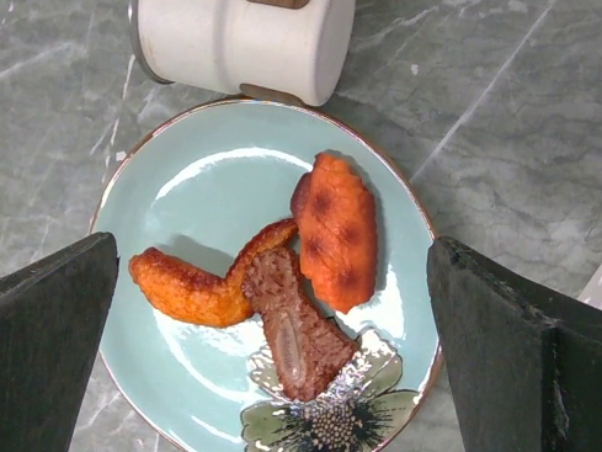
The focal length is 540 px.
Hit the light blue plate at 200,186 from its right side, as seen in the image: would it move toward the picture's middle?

No

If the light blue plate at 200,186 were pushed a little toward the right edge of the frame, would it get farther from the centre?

No

